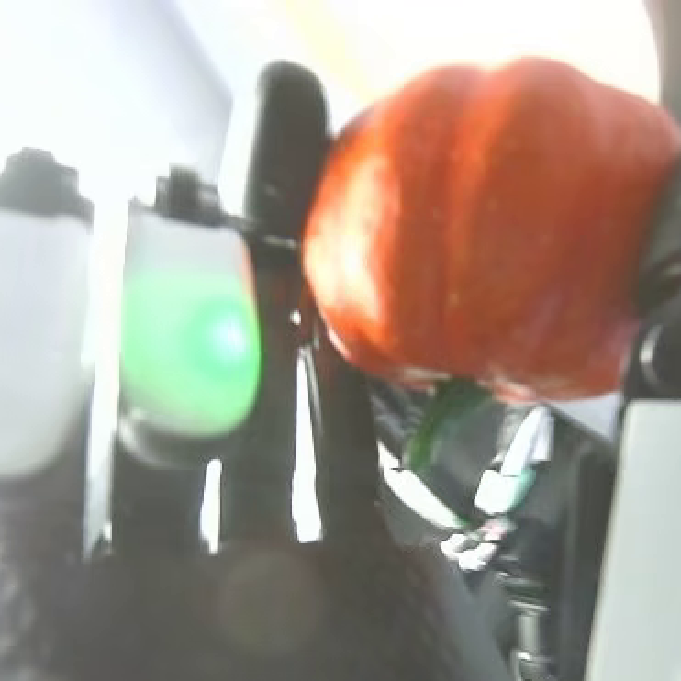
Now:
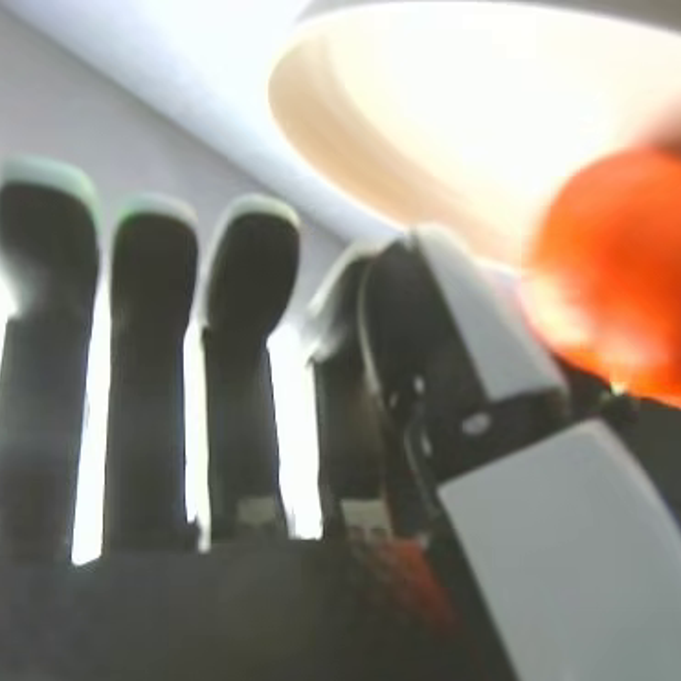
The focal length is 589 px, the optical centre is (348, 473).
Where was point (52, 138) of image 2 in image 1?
out of view
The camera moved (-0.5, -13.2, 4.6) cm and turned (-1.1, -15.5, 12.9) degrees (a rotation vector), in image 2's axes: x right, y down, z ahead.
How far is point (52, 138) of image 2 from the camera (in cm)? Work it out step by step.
Same point in image 1: out of view, so can't triangulate
Depth by eye ≈ 22.8 cm
